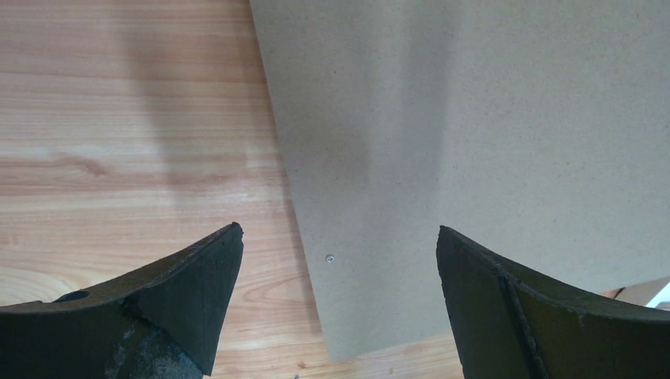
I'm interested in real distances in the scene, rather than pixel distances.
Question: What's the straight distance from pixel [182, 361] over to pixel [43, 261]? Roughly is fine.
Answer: 14 centimeters

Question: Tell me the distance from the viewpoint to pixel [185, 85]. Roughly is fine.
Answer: 16 centimeters

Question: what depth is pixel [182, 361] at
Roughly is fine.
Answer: 9 centimeters

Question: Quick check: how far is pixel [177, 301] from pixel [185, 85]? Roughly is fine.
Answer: 11 centimeters

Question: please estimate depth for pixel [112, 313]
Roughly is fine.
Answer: 6 centimeters

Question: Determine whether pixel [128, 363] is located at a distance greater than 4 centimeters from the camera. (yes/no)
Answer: Yes

